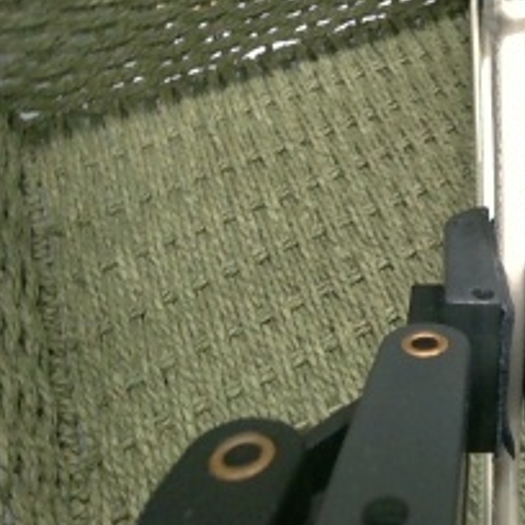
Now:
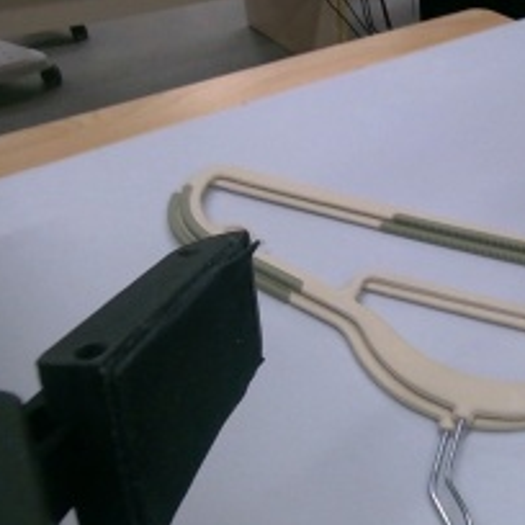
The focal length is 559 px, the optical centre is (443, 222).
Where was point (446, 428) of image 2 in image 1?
out of view
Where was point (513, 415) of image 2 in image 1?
out of view
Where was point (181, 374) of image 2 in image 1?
on the gripper
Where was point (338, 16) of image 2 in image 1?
out of view
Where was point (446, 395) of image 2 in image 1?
out of view
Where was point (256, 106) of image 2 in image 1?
out of view
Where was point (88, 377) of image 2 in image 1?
on the gripper
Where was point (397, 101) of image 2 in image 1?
out of view
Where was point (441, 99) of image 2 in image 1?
out of view
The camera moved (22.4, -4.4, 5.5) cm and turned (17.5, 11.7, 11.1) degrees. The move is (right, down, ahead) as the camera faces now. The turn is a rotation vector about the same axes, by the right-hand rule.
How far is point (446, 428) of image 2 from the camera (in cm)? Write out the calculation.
Same point in image 1: out of view, so can't triangulate
Depth by eye ≈ 24.6 cm
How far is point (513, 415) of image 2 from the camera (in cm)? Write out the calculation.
Same point in image 1: out of view, so can't triangulate
Depth by eye ≈ 25.3 cm
